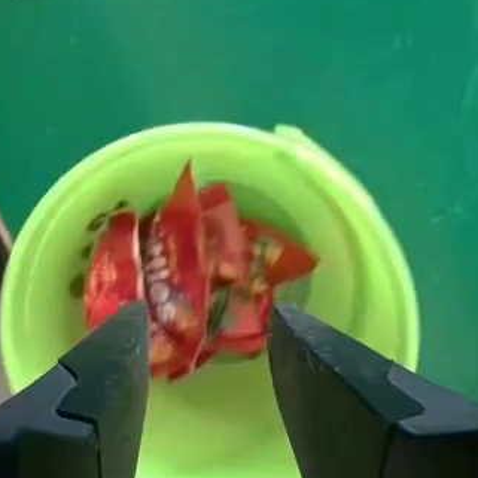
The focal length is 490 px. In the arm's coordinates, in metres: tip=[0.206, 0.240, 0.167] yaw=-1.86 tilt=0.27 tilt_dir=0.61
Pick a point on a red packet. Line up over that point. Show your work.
Red packet: at (112, 283)
Spot straight below the gripper: (254, 230)
Gap right in the picture ≈ -0.059 m
Gap up in the picture ≈ -0.019 m
Picture right, in the arm's axes = (cos(yaw), sin(yaw)) = (cos(-1.86), sin(-1.86)) = (-0.285, -0.958)
Picture up, in the arm's axes = (-sin(yaw), cos(yaw)) = (0.958, -0.285)
Move = gap right * picture right + gap up * picture up = -0.059 * (-0.285, -0.958) + (-0.019) * (0.958, -0.285) = (-0.001, 0.062) m
Goal = tip + move = (0.206, 0.240) + (-0.001, 0.062) = (0.205, 0.302) m
Distance to move = sqrt((-0.001)^2 + 0.062^2) = 0.062 m
Lined up before the move (within 0.02 m)? 0.062 >= 0.02, so no
